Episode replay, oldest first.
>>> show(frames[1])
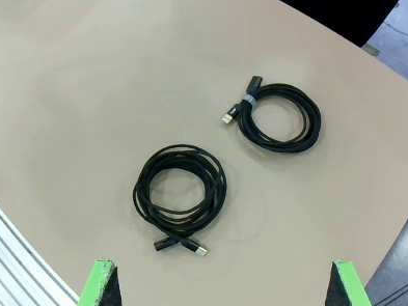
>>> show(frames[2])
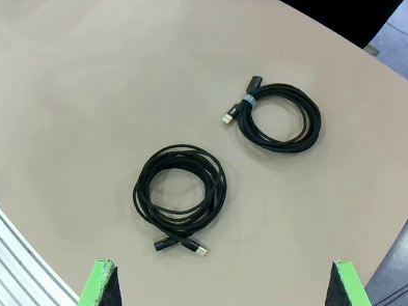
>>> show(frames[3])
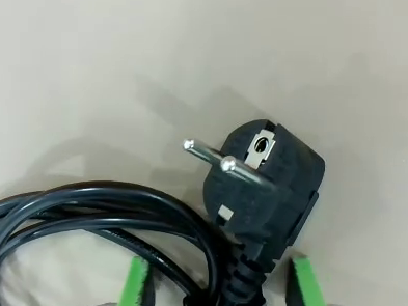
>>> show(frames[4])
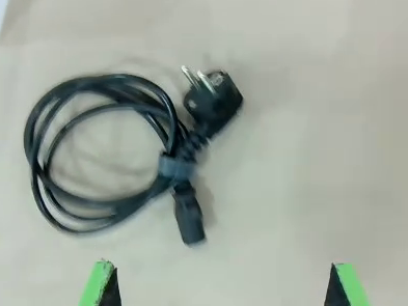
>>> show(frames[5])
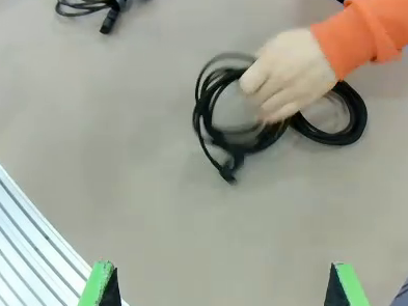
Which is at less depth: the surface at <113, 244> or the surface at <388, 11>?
The surface at <388, 11>
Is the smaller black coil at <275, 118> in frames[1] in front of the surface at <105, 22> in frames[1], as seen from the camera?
Yes
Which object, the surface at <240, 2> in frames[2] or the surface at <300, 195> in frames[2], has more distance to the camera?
The surface at <240, 2> in frames[2]
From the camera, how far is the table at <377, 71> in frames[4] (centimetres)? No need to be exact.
25 cm
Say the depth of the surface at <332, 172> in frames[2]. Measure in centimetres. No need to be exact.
53 cm
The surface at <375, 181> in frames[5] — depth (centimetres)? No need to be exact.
50 cm
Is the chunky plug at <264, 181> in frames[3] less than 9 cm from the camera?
No
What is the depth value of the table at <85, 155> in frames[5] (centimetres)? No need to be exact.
52 cm
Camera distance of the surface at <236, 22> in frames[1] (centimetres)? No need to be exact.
64 cm
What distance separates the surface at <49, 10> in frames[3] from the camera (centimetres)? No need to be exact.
12 cm
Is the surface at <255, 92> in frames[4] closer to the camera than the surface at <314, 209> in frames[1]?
Yes
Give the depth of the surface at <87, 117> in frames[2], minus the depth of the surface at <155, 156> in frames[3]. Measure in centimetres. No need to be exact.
45 cm
